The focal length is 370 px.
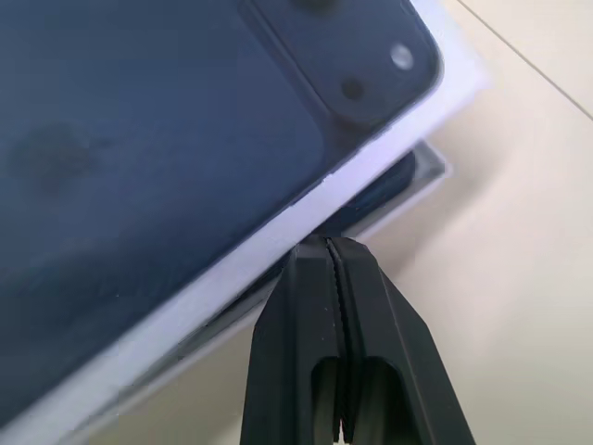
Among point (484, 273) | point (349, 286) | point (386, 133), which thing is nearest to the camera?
point (349, 286)

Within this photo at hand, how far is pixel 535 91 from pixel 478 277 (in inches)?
3.96

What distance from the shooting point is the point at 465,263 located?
13.5 cm

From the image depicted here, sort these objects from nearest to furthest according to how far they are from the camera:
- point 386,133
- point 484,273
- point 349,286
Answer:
point 349,286, point 386,133, point 484,273

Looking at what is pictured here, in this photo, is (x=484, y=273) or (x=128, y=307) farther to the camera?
(x=484, y=273)

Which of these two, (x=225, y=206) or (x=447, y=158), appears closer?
(x=225, y=206)

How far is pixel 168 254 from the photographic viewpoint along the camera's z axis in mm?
89

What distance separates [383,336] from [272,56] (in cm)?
7.8

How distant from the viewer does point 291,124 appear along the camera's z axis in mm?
98

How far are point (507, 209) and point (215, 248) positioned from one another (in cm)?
11.8

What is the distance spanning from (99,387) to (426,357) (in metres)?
0.071

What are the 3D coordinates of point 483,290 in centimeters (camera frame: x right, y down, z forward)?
(6.9, 2.5, 13.2)

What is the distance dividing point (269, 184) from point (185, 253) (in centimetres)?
2.7

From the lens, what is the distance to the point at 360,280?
0.072 m

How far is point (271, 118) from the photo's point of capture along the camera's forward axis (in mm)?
98

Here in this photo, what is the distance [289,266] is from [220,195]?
2.8cm

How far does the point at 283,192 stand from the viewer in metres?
0.095

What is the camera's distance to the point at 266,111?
0.098 m

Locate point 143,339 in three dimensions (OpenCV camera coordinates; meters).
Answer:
(-0.034, 0.027, 0.083)

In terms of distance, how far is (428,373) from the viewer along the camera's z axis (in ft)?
0.193

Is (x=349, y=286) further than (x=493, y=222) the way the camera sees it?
No

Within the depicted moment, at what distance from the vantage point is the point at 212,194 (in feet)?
0.303

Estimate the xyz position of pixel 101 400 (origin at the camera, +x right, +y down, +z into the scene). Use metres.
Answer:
(-0.044, 0.041, 0.083)
